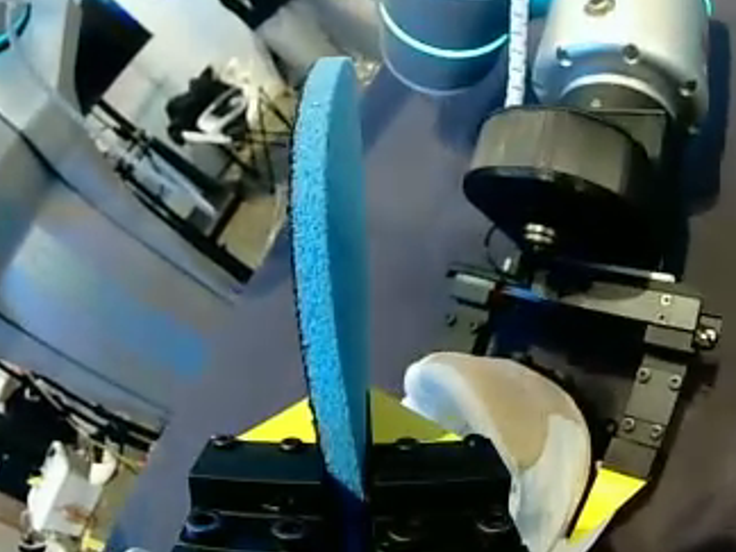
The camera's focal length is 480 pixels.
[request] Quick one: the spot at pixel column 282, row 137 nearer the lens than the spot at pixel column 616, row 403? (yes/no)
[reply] No.
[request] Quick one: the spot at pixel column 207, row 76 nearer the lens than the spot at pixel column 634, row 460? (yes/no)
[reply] No.
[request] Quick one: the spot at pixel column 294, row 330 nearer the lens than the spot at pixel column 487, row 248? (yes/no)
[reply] No.
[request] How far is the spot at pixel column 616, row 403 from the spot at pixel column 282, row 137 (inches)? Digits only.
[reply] 98.4
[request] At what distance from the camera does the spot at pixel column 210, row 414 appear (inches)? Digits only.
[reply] 15.9
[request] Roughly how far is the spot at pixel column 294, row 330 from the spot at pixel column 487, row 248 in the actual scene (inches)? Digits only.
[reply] 6.9
